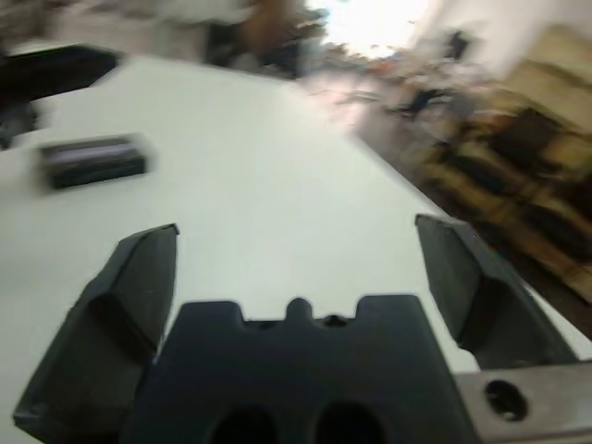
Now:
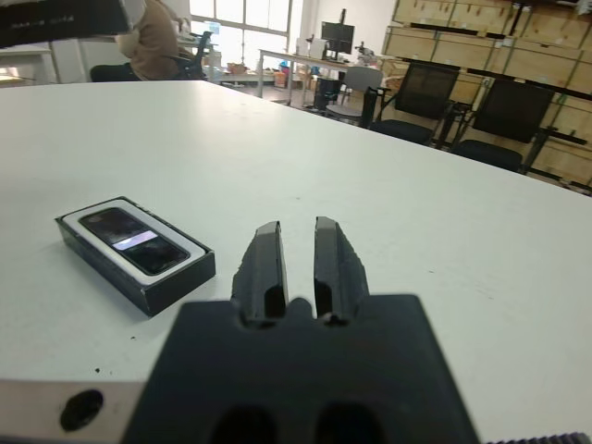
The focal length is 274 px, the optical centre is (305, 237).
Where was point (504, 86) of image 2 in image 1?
out of view
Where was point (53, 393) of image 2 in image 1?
out of view
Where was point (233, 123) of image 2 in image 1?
[300, 158]
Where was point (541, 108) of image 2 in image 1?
out of view
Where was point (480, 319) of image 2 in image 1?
out of view
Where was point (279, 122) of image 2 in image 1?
[346, 167]
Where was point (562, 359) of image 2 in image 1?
out of view
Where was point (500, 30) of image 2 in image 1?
out of view
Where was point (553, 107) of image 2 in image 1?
out of view
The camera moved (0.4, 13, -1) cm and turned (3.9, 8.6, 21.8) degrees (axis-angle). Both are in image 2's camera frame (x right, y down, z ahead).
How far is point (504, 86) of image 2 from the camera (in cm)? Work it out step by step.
Same point in image 1: out of view, so can't triangulate
Depth by eye ≈ 196.0 cm
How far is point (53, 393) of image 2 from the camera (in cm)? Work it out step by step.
Same point in image 1: out of view, so can't triangulate
Depth by eye ≈ 12.0 cm
